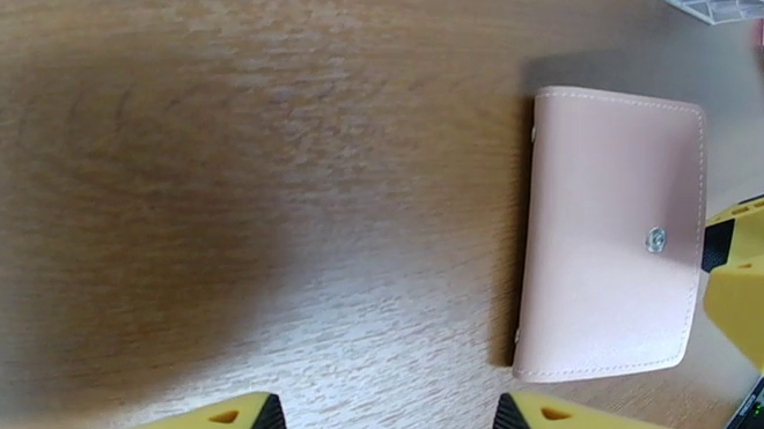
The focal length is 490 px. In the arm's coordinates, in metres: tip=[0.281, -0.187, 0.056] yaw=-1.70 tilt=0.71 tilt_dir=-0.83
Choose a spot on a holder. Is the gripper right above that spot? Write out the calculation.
Holder: at (608, 236)
Going straight down, the gripper lands at: (323, 341)
Offset right in the image ≈ 0.095 m
Offset up in the image ≈ 0.027 m
Image right, in the arm's axes = (cos(yaw), sin(yaw)) = (cos(-1.70), sin(-1.70)) = (-0.129, -0.992)
Image up, in the arm's axes = (-sin(yaw), cos(yaw)) = (0.992, -0.129)
Move = offset right × image right + offset up × image up = 0.095 × (-0.129, -0.992) + 0.027 × (0.992, -0.129) = (0.015, -0.098) m
Target = tip + move = (0.281, -0.187) + (0.015, -0.098) = (0.296, -0.285) m
Length of the move = √(0.015² + (-0.098)²) = 0.099 m
Lined up (within 0.02 m)? 0.099 ≥ 0.02, so no
